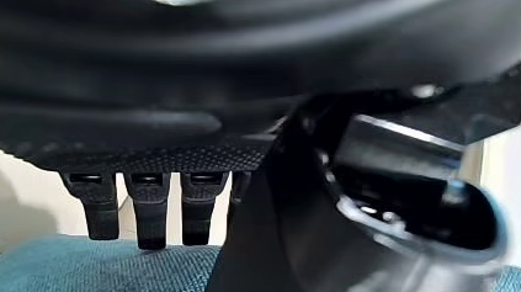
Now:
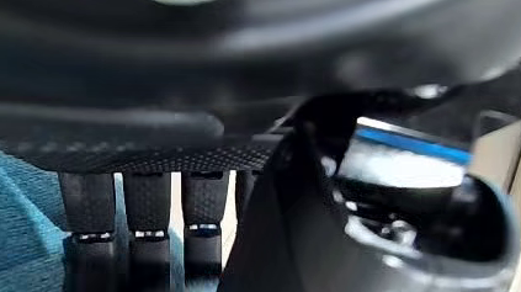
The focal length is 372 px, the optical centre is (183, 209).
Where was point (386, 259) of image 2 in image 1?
moved
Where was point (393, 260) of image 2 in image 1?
moved
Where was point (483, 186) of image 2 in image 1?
on the gripper
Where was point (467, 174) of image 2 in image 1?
on the gripper
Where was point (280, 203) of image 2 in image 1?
on the gripper
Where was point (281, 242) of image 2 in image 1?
on the gripper
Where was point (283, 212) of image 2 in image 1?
on the gripper
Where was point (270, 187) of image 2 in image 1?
on the gripper
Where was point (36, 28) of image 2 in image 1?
on the gripper
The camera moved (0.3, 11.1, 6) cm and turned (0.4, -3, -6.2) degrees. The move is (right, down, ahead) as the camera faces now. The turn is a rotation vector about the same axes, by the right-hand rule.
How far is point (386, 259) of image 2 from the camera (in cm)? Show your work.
Same point in image 1: it moved, so can't triangulate
Estimated depth ≈ 5.1 cm
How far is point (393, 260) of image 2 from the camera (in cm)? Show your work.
Same point in image 1: it moved, so can't triangulate
Estimated depth ≈ 5.0 cm
